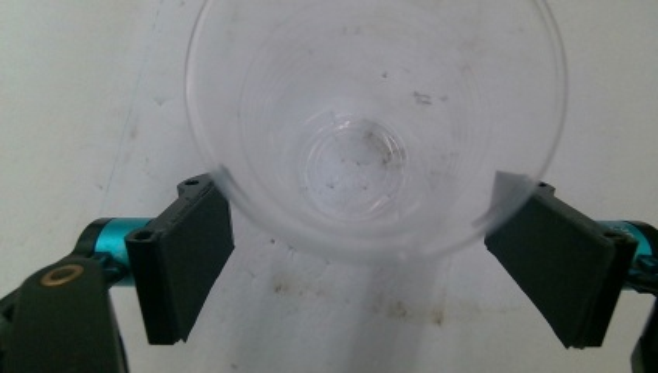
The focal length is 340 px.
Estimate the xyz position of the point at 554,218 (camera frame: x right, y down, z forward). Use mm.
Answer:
(53, 7, 79)

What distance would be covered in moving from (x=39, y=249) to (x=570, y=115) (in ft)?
0.824

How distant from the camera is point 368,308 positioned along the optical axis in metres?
0.144

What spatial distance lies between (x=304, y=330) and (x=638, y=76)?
0.194 metres

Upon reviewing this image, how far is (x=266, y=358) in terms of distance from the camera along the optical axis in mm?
142

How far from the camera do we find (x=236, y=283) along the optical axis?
0.482 feet

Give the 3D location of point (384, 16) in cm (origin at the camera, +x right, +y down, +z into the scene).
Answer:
(2.7, -8.4, 16.6)

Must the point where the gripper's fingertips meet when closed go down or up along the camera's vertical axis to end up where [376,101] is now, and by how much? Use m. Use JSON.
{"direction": "up", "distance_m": 0.047}

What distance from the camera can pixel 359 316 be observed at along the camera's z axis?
144 millimetres

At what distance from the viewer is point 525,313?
143mm

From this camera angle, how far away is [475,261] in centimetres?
14.6

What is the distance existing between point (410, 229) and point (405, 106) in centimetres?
5.7

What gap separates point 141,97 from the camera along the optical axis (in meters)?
0.161

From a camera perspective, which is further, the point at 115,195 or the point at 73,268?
the point at 115,195

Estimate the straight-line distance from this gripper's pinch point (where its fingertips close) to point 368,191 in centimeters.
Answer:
4.0

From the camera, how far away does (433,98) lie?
159 mm

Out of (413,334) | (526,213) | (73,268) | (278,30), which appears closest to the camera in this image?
(73,268)

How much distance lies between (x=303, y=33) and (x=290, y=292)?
123 millimetres

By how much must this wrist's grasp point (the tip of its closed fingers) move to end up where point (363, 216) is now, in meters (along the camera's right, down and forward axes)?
(0.006, 0.006, 0.037)

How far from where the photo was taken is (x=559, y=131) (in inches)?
6.11

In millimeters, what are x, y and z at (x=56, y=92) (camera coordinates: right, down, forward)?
(-132, -46, 162)

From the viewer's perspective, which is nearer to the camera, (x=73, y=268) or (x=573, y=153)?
(x=73, y=268)

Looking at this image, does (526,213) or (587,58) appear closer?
(526,213)

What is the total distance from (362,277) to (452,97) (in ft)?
0.306

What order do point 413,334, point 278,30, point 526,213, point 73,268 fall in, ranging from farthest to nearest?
point 278,30
point 413,334
point 526,213
point 73,268

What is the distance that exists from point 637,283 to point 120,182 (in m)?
0.183

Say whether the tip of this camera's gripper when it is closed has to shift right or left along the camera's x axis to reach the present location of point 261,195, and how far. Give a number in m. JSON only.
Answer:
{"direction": "left", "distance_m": 0.039}
